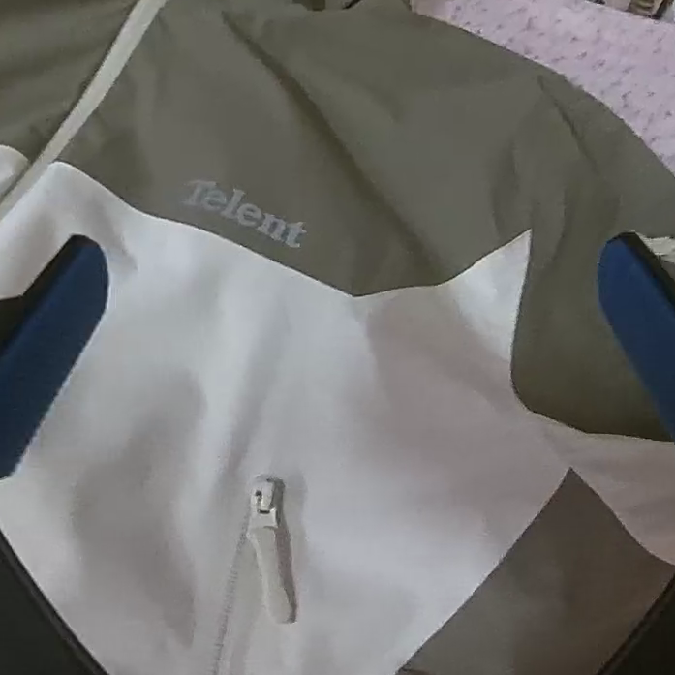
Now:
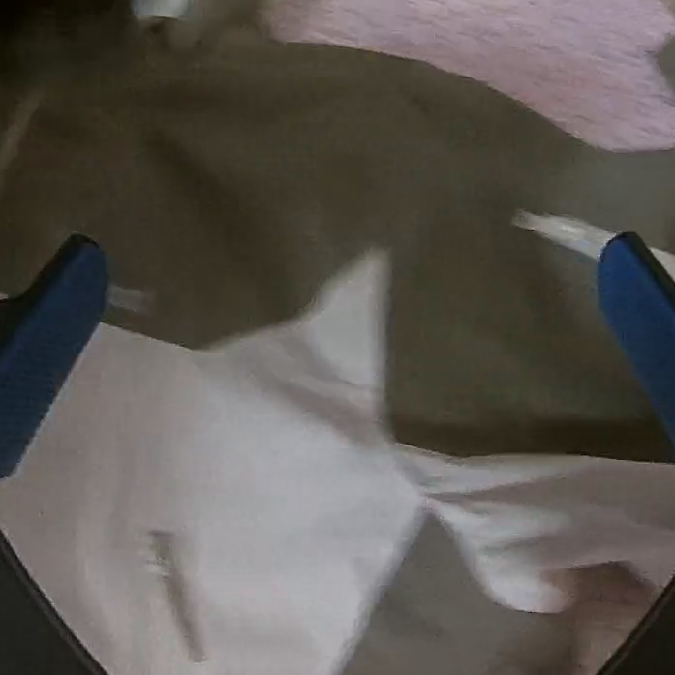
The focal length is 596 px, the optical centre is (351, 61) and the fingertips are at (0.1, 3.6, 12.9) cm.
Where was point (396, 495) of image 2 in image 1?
[541, 460]
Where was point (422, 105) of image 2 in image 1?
[563, 113]
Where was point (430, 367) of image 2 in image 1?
[556, 348]
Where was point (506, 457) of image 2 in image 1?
[614, 437]
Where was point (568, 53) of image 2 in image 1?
[662, 101]
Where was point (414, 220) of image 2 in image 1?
[553, 213]
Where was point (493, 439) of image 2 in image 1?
[604, 421]
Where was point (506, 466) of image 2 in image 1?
[617, 445]
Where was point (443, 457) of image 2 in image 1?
[571, 430]
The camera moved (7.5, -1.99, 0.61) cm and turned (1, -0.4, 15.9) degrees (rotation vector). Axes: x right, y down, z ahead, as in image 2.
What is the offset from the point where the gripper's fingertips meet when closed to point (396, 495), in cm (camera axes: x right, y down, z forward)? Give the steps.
Match in image 1: (541, 460)
Lens distortion: too large to triangulate
Depth by eye ≈ 14.0 cm
Right of the camera ≈ 1.3 cm
Down from the camera ≈ 12.7 cm
From the fingertips = (right, down, depth) − fingertips = (1.3, 12.7, 14.0) − (0.1, 3.6, 12.9) = (1.2, 9.1, 1.1) cm
Is that point where the fingertips would close? no
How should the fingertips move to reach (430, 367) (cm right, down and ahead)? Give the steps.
Match in image 1: (556, 348)
Lens distortion: too large to triangulate
Depth by eye ≈ 18.1 cm
Right of the camera ≈ 2.7 cm
Down from the camera ≈ 10.3 cm
From the fingertips = (right, down, depth) − fingertips = (2.7, 10.3, 18.1) − (0.1, 3.6, 12.9) = (2.6, 6.7, 5.2) cm
Is that point where the fingertips would close? no
